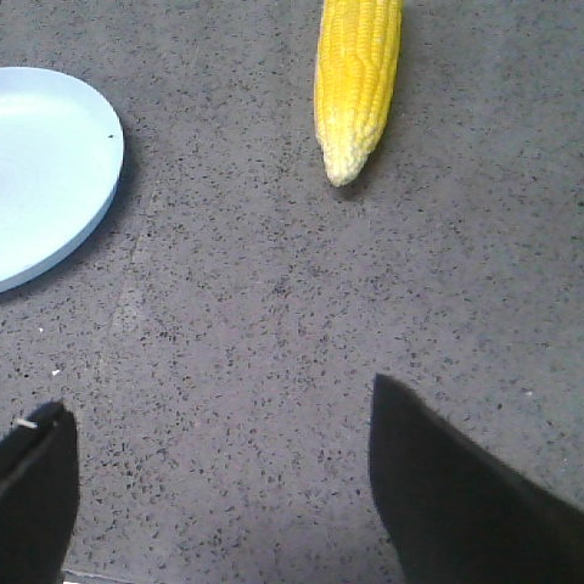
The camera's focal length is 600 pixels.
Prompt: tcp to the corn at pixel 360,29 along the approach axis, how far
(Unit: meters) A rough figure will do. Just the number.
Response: 0.29

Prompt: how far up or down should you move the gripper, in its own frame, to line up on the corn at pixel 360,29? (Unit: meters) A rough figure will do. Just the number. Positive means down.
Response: -0.08

